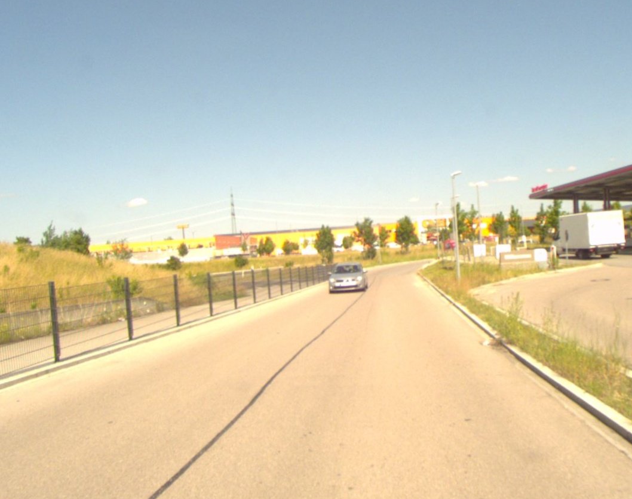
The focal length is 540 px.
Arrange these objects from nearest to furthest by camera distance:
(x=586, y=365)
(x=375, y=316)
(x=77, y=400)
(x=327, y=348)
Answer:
(x=586, y=365), (x=77, y=400), (x=327, y=348), (x=375, y=316)

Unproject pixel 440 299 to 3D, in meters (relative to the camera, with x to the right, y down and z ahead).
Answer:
(4.66, 1.85, 19.51)

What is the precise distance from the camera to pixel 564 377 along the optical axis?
6310 millimetres

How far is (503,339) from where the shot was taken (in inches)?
379

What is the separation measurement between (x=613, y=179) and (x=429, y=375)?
45574mm

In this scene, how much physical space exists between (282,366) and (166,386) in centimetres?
190

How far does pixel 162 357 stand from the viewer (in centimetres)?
1049

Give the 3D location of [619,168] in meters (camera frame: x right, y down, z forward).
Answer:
(22.77, -6.02, 39.29)

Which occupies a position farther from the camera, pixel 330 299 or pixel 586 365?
pixel 330 299

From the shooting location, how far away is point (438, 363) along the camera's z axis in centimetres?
848

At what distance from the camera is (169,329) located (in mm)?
15597

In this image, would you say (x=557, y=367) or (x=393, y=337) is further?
(x=393, y=337)

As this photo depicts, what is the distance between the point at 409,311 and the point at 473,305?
6.45ft

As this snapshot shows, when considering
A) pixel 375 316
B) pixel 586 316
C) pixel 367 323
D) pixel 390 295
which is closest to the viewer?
pixel 586 316

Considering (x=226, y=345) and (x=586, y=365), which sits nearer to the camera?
(x=586, y=365)

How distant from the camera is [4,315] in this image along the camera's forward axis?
16.7m

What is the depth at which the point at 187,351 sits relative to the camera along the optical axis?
10970 mm

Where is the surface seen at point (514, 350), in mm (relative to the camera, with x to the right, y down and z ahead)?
(3324, 1664, 8734)

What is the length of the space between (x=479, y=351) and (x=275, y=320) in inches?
308

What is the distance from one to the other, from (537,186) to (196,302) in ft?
144

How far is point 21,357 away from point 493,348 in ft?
32.7

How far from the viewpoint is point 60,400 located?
290 inches

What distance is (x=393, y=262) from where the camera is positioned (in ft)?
208
